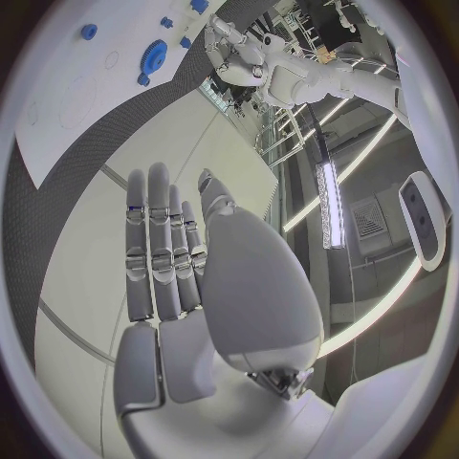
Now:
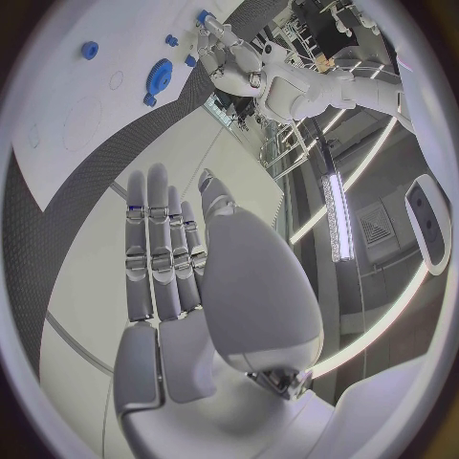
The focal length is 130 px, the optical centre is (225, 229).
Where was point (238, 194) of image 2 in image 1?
[232, 179]
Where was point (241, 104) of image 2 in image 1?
[238, 90]
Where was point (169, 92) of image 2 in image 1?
[163, 72]
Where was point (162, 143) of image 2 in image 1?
[156, 127]
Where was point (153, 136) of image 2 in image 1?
[146, 117]
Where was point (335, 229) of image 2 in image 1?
[327, 219]
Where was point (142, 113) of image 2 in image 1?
[136, 92]
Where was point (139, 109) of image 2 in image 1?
[132, 88]
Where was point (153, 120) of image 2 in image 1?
[146, 100]
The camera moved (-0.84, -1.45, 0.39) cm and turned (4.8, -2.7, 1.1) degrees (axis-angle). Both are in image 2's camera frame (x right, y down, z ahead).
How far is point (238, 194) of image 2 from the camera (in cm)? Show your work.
Match in image 1: (232, 179)
Lens distortion: too large to triangulate
Depth ≈ 138.1 cm
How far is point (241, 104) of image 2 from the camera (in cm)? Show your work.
Match in image 1: (238, 90)
Lens distortion: too large to triangulate
Depth ≈ 153.2 cm
